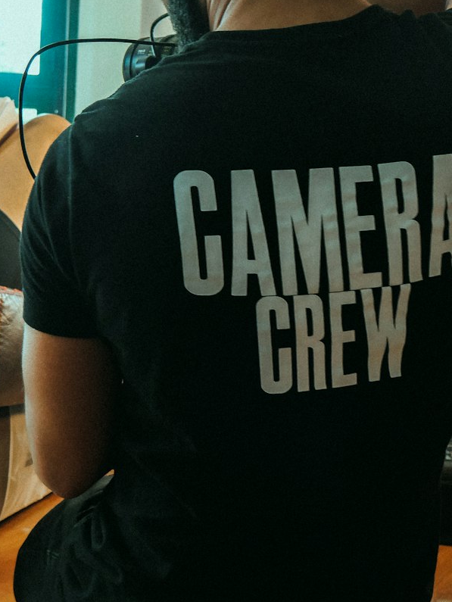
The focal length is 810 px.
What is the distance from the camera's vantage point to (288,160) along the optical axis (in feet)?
1.63

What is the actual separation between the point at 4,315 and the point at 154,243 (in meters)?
0.67

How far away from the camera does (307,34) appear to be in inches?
20.3

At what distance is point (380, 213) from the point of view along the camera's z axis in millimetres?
515

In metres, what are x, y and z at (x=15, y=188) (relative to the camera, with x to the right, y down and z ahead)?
(-0.36, -0.19, 1.36)

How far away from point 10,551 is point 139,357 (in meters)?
0.87

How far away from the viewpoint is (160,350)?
52cm

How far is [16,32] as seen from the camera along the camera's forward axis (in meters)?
3.57

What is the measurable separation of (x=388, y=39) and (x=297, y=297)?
0.59 feet

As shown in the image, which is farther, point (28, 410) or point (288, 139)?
point (28, 410)

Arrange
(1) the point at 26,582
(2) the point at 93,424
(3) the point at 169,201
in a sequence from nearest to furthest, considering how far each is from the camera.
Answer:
(3) the point at 169,201 < (2) the point at 93,424 < (1) the point at 26,582

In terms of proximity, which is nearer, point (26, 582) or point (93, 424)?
point (93, 424)

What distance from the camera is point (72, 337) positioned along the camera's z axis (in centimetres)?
57

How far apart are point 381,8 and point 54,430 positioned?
1.28ft

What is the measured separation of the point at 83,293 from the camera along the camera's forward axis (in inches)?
21.5

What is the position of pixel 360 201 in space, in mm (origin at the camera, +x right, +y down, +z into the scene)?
(83, -63, 509)

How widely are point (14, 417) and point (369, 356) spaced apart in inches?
35.3

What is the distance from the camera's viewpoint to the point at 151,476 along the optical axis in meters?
0.60

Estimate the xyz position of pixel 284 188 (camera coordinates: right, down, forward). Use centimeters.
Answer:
(4, -7, 50)

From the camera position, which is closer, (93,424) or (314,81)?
(314,81)

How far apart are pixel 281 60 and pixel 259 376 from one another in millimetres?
200

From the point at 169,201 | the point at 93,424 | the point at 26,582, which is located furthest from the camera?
the point at 26,582

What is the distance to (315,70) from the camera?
50 centimetres
